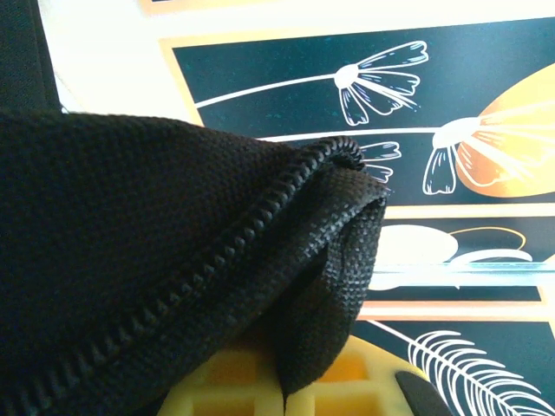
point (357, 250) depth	65 mm
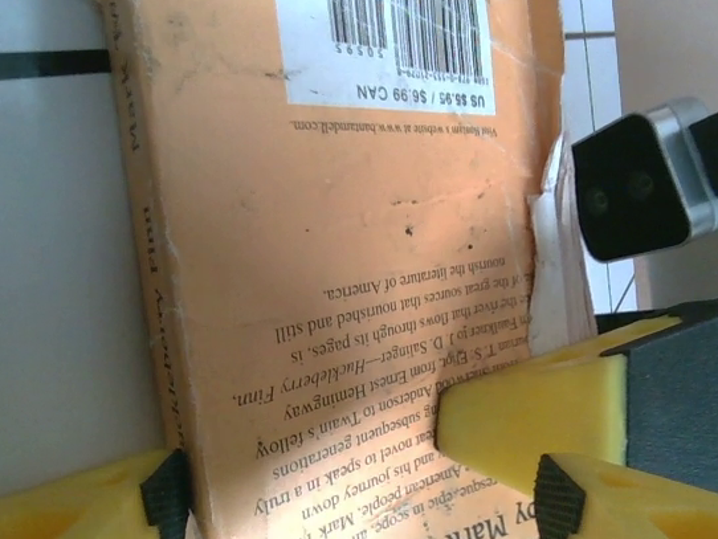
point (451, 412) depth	114 mm
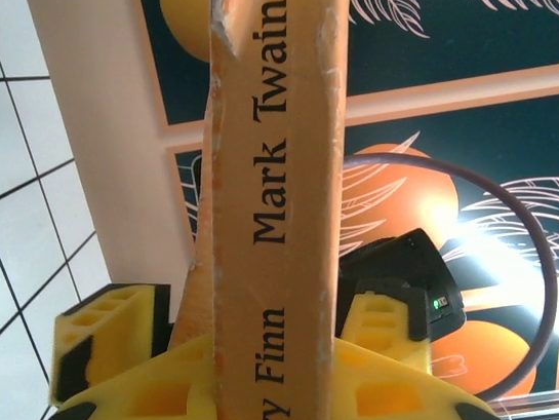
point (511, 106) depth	612 mm
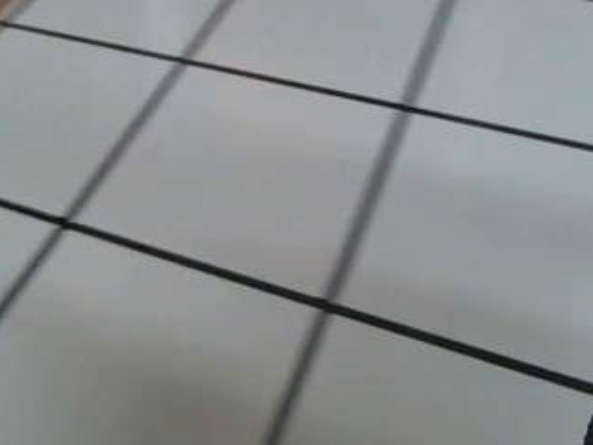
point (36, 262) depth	249 mm
